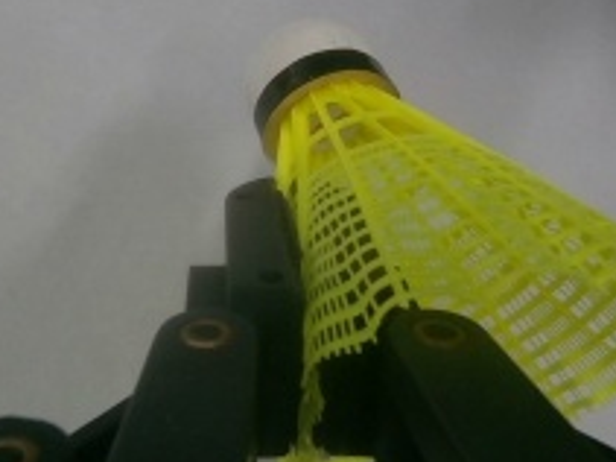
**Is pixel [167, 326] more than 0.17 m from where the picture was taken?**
no

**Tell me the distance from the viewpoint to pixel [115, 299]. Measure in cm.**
Approximately 13.5 cm.

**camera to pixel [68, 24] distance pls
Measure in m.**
0.158 m, roughly.

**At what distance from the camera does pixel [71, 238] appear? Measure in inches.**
Depth: 5.4 in.

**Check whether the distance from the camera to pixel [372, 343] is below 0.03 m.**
no

